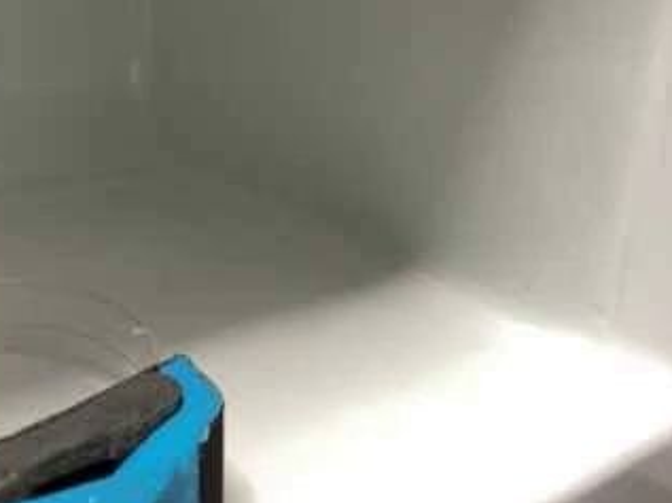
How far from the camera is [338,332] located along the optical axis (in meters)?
0.23

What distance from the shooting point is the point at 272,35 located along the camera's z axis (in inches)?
11.92

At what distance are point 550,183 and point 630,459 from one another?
0.07 meters

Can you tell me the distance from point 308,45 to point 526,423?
14.0 centimetres

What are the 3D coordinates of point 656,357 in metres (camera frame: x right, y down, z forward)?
(0.070, 0.024, 0.223)

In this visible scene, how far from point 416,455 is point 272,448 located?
1.11 inches

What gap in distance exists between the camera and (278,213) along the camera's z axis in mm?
302

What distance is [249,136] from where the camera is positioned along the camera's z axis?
12.56 inches

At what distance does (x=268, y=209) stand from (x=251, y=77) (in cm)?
4.5

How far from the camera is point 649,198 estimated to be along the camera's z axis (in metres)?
0.22

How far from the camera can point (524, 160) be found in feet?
0.79

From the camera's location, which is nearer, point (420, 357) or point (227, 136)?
point (420, 357)

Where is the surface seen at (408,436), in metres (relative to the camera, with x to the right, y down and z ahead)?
(0.014, 0.037, 0.195)

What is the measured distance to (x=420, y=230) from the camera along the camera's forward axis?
26.9 centimetres

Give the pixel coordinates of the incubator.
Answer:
[465, 391]

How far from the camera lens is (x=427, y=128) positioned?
0.26 m
